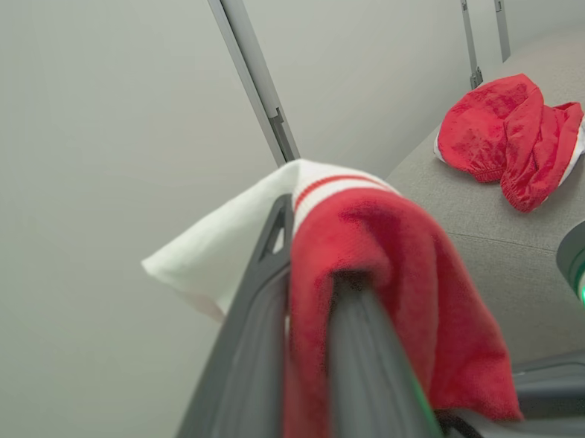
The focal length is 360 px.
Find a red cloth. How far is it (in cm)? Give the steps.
Pixel: (507, 137)
Edge pixels: (481, 181), (540, 92)
Size in pixels = sqrt((540 - 481)**2 + (181 - 92)**2) = 107 px
Actual size ~ 13.7 cm
Distance = focal length * actual size / size in pixels = 360 * 13.7 / 107 = 46.1 cm
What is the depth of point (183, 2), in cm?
61.1
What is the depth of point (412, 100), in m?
1.179
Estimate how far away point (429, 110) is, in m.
1.267
